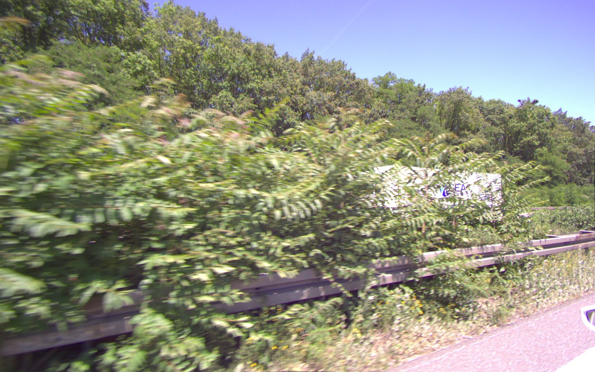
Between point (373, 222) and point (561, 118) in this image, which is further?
point (561, 118)

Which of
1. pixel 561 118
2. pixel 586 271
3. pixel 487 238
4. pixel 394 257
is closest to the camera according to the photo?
pixel 394 257

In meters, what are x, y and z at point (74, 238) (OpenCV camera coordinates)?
(-1.59, 0.34, 2.15)

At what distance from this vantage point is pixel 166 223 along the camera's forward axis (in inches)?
95.2

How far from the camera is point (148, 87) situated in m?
2.28

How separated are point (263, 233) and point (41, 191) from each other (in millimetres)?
1505

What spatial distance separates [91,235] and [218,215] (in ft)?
2.61

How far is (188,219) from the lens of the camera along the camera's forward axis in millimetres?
2471

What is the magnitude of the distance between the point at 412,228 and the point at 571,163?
88624mm

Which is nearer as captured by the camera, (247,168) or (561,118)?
(247,168)

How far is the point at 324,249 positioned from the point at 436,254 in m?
1.52

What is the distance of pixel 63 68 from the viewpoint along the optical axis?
2.46m

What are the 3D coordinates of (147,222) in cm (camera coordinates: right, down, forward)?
(-116, 25, 233)

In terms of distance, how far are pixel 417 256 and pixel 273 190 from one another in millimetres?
2223

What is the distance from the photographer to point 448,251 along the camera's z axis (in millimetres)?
3618

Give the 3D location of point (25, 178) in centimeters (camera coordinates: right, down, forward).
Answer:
(-168, -6, 187)

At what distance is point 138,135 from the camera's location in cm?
218

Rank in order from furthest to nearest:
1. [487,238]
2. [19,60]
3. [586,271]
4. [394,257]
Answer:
[586,271], [487,238], [394,257], [19,60]

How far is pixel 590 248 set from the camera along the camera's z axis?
22.4 ft

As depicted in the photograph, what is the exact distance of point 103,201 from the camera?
6.62ft

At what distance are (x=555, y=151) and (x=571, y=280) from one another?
229 ft

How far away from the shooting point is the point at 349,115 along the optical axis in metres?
3.52

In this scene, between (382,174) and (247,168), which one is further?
(382,174)
